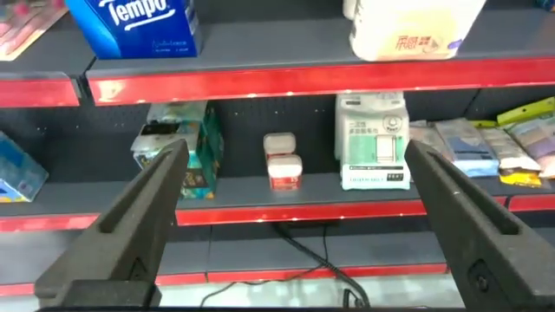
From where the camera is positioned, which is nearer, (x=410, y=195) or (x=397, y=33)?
(x=397, y=33)

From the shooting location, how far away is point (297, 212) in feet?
2.296

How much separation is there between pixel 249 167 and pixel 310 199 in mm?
189

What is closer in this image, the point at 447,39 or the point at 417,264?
the point at 447,39

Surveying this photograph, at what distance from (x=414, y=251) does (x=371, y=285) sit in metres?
0.198

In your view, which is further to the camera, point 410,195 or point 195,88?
point 410,195

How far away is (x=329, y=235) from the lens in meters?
1.014

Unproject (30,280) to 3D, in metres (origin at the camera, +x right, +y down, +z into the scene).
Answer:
(-0.777, 0.376, 0.884)

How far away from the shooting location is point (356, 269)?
3.166 feet

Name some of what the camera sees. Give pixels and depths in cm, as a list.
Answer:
- green box pack (196, 159): 59.7 cm

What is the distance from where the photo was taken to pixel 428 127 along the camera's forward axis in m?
0.813

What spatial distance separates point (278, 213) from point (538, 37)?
560 millimetres

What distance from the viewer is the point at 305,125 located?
84.6 centimetres

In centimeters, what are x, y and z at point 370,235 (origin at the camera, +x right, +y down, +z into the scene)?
(33.0, 27.0, 102.3)

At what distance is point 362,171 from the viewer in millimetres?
708

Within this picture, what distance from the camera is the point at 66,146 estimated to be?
0.814 metres

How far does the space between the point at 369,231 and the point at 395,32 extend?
0.799 m

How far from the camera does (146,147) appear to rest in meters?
0.574
